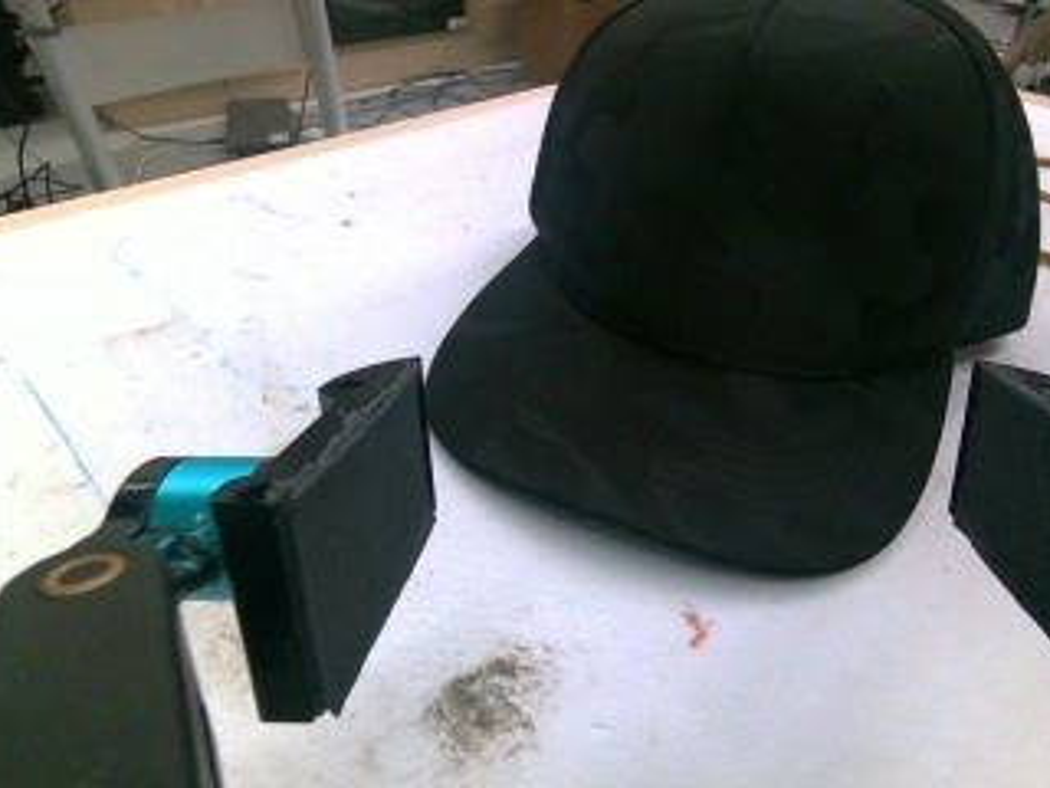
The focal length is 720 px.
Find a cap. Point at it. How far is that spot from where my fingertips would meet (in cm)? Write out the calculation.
Where the fingertips would meet: at (690, 441), depth ≈ 11.4 cm
Cap: at (693, 362), depth ≈ 25.9 cm
Forward = object depth - fingertip depth = 25.9 - 11.4 = 14.5 cm
Right of the fingertips ≈ 1.3 cm
Down from the fingertips ≈ -1.9 cm
Straight-line distance = √(forward² + right² + down²) = √(14.5² + 1.3² + (-1.9)²) = 14.7 cm
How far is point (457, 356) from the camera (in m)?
0.264
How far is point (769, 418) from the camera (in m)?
0.240
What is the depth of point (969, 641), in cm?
18.8
